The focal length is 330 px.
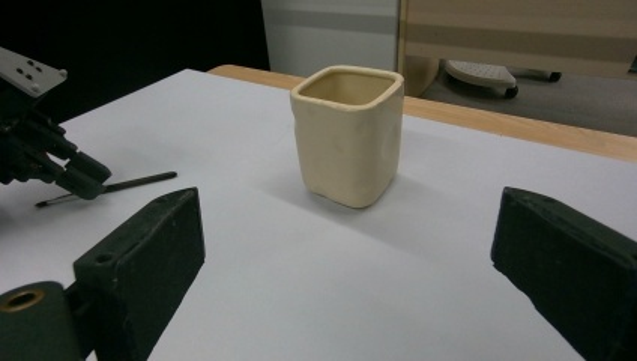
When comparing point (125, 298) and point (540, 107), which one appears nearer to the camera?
point (125, 298)

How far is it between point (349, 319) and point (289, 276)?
2.33 inches

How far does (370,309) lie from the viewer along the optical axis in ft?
0.759

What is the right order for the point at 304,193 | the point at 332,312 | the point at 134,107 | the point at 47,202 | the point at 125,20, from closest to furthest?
the point at 332,312, the point at 304,193, the point at 47,202, the point at 134,107, the point at 125,20

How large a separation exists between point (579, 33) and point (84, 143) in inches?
56.85

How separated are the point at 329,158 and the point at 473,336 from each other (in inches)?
6.53

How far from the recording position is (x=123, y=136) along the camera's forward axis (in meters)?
0.470

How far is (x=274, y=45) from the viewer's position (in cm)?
174.9

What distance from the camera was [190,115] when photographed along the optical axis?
1.664ft

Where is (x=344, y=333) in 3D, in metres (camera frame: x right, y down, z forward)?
(0.019, 0.102, 0.220)

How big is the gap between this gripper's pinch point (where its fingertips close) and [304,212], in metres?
0.204

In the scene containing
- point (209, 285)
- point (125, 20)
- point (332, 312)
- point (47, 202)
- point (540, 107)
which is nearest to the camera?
point (332, 312)

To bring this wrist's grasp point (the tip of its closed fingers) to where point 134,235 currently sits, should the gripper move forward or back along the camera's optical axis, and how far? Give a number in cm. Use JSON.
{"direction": "back", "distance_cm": 4.5}

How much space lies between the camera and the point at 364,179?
0.921 ft

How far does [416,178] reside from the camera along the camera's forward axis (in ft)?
1.111

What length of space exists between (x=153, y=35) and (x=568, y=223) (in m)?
1.418

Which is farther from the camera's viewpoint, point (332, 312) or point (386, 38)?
point (386, 38)

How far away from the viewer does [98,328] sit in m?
0.061

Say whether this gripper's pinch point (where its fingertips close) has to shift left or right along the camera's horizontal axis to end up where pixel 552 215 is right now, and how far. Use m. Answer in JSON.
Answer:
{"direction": "right", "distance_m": 0.045}

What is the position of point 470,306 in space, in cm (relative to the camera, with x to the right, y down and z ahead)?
(10.7, 8.7, 22.6)

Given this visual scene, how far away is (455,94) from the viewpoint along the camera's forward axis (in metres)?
1.799

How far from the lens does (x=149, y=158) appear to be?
41.6 centimetres

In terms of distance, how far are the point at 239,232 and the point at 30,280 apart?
18.0 cm

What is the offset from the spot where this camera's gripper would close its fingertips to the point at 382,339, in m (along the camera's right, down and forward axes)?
(0.034, 0.096, 0.102)

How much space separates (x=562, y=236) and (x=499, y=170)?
0.982 feet

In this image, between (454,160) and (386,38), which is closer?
(454,160)

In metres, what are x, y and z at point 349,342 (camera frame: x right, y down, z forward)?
(0.021, 0.106, 0.215)
